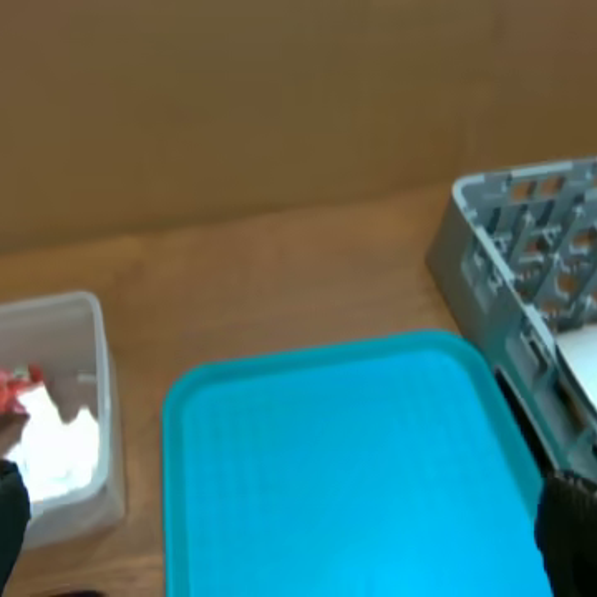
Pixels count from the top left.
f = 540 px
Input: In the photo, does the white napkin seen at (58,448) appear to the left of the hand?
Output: yes
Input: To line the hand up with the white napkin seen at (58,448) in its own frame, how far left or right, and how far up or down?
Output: left: 18.2 cm / down: 22.8 cm
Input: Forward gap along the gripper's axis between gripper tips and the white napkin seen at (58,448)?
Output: approximately 26.7 cm
